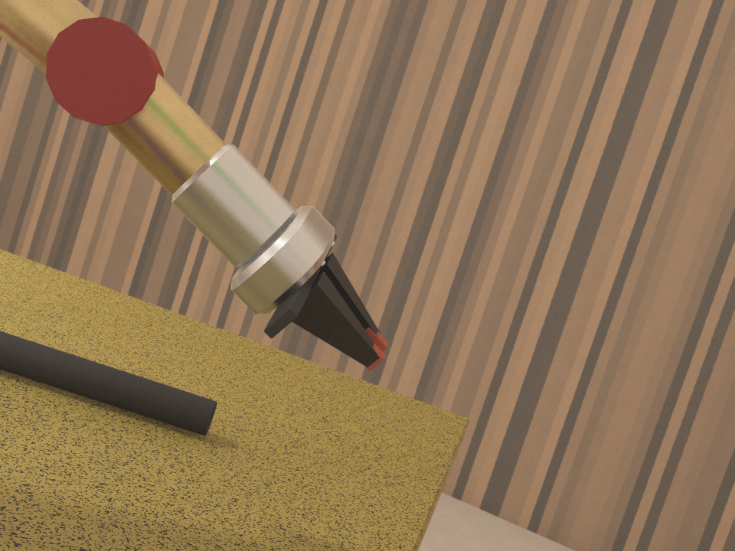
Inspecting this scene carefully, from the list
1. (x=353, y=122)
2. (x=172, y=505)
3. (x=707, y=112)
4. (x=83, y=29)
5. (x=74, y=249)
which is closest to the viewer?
(x=83, y=29)

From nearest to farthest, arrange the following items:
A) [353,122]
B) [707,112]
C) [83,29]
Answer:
[83,29] → [707,112] → [353,122]

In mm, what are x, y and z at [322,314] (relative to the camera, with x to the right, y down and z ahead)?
(-25, 22, 545)

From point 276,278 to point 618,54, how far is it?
2644 millimetres

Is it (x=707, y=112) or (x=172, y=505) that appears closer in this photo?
(x=172, y=505)

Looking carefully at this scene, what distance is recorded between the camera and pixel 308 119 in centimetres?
330.9

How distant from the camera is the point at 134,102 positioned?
51.2 centimetres

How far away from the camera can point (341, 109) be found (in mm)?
3267

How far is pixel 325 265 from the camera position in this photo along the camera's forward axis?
567 mm

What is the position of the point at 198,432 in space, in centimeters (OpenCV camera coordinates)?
(-11.7, 10.9, 68.4)

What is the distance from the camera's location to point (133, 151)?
0.535 meters

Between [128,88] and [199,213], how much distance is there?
0.075m

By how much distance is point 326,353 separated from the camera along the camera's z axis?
3.254 m

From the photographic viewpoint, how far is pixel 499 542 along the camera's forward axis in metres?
2.780

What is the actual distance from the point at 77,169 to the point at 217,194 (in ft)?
10.744

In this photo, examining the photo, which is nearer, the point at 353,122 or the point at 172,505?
the point at 172,505

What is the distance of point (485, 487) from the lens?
10.003ft

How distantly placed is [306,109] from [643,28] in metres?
1.107

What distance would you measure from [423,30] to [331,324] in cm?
276.0

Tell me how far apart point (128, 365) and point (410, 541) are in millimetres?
316

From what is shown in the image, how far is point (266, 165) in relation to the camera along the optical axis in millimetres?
3358

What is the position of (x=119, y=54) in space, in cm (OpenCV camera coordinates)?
(-12.8, -11.4, 50.9)
